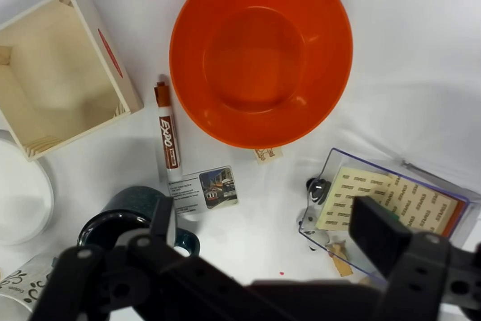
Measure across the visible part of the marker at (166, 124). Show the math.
Actual span ≈ 12.2 cm
Edges: (160, 82), (176, 181)
Span in the image = √((176 − 160)² + (181 − 82)²) = 100 px
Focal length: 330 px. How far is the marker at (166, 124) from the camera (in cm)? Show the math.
Distance = focal length × actual span ÷ span in the image = 330 × 12.2 ÷ 100 = 40.3 cm
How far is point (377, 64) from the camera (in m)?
0.371
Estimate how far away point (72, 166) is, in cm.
43.4
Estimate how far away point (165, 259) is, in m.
0.105
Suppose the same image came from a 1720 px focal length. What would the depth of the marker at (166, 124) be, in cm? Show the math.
Distance = focal length × actual span ÷ span in the image = 1720 × 12.2 ÷ 100 = 209.8 cm
